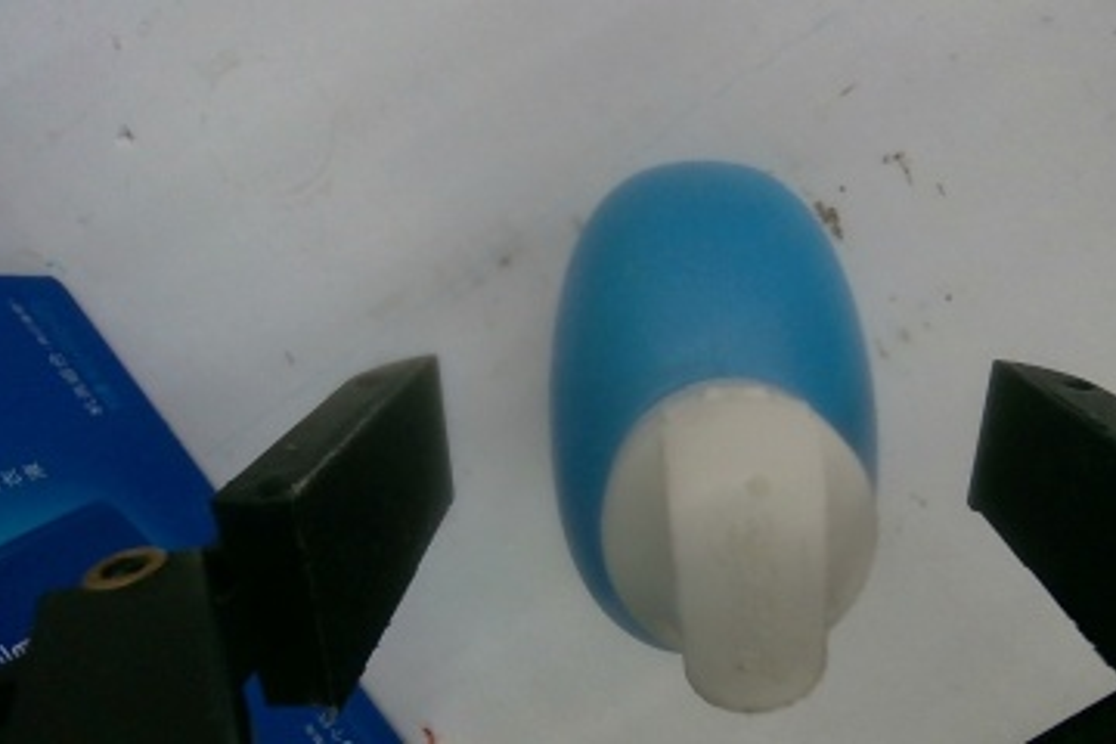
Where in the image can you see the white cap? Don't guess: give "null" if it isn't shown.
x=742, y=544
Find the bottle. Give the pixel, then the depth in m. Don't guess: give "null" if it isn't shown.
x=708, y=311, 0.096 m
